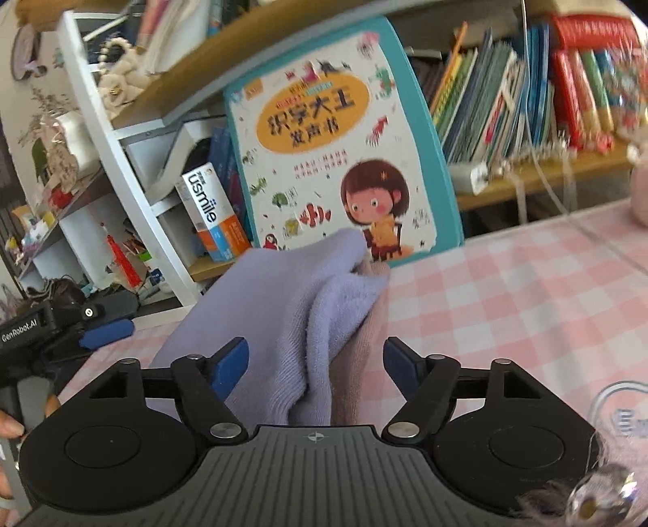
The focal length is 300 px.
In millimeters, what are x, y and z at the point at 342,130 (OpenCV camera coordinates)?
(32, -151, 302)

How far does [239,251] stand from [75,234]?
1.841 feet

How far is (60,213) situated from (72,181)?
24.6 cm

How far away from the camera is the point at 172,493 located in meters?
0.034

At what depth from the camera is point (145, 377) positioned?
0.085 m

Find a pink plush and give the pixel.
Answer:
(640, 191)

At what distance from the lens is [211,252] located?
0.448 meters

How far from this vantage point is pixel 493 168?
302 millimetres

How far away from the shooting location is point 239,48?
314 mm

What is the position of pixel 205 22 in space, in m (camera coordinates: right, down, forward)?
(-0.157, -0.360, 0.308)

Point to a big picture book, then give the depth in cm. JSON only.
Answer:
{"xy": [336, 154], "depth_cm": 31.1}

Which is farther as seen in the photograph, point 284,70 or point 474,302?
point 284,70

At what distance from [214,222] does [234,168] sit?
0.092 meters

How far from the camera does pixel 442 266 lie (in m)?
0.266

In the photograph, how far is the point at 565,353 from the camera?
13.3 cm

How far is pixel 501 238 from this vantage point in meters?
0.261

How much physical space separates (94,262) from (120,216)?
0.182m

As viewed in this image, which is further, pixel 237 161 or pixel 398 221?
pixel 237 161

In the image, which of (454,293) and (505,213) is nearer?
(454,293)
